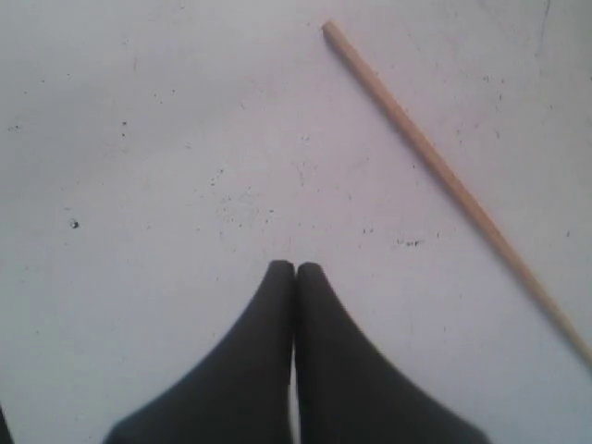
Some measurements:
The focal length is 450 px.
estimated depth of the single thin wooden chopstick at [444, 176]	24.3 cm
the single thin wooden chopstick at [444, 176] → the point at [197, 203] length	13.6 cm
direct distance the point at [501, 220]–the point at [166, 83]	20.0 cm
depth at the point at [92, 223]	26.3 cm
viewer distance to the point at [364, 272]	24.7 cm
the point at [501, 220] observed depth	24.1 cm
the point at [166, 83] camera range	26.5 cm
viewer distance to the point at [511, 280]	23.9 cm
